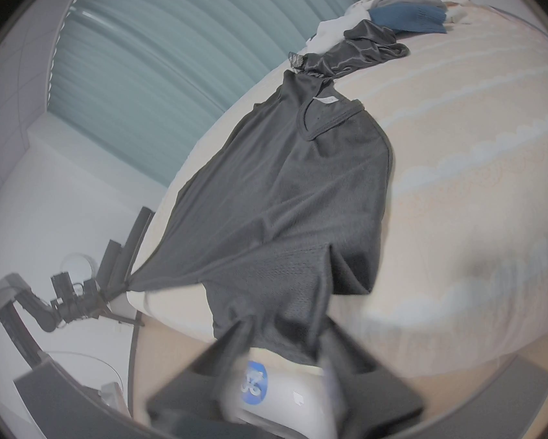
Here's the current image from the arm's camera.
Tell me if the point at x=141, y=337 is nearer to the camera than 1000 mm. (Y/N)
N.
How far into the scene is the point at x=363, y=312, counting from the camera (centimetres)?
7.9 cm.
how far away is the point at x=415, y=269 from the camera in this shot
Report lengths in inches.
2.8 in.
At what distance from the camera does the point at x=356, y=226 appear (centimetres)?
9.3 cm.
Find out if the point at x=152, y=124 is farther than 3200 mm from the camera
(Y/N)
N.
